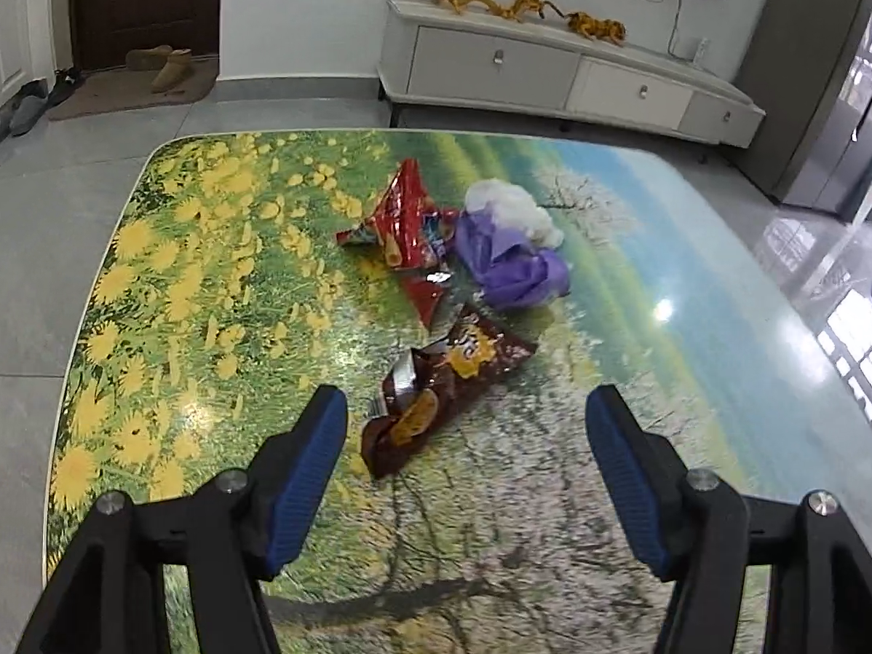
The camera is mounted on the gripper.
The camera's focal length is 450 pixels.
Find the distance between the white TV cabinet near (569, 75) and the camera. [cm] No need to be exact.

Around 143 centimetres.

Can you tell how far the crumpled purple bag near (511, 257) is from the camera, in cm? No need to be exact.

Around 26 centimetres.

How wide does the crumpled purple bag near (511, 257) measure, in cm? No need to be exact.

Around 4 centimetres.

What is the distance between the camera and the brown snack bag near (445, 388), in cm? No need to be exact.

Around 20 centimetres.

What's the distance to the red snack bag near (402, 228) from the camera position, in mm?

Around 248 millimetres.

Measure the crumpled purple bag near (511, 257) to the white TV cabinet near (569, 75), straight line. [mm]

Around 1400 millimetres.

